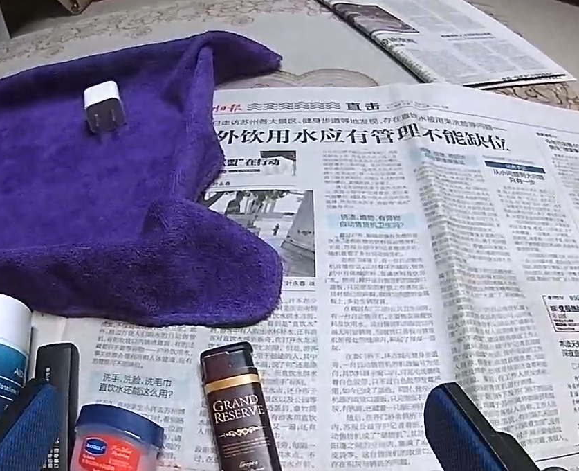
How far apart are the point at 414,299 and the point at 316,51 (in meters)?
0.25

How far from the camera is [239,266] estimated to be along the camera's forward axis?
194mm

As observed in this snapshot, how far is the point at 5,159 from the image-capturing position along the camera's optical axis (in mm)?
275

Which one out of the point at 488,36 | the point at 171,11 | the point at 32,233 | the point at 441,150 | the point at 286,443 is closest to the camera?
the point at 286,443

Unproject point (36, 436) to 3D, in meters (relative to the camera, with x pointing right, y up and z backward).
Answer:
(-0.061, -0.049, -0.082)

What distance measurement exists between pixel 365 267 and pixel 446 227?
52 mm

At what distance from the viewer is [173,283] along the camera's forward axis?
0.18 m

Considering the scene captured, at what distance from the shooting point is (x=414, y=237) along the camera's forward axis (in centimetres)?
21.9

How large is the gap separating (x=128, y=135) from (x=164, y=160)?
0.04m

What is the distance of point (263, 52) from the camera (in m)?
0.32

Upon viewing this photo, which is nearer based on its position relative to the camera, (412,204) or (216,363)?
(216,363)

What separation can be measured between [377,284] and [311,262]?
0.113 feet

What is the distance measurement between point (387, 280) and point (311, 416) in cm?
7.7

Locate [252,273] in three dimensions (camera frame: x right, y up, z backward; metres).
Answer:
(-0.017, -0.018, -0.196)

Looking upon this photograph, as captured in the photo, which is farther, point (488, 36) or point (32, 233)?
point (488, 36)

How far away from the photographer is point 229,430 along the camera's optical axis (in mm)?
151

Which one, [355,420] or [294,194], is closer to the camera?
[355,420]

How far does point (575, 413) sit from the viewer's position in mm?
152

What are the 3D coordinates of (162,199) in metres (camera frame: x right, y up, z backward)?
(-0.056, 0.016, -0.185)

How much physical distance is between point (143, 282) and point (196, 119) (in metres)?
0.10

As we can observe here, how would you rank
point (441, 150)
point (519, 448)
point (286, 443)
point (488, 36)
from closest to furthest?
point (519, 448), point (286, 443), point (441, 150), point (488, 36)

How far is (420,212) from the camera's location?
9.02 inches

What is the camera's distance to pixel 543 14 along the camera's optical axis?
1.60 metres
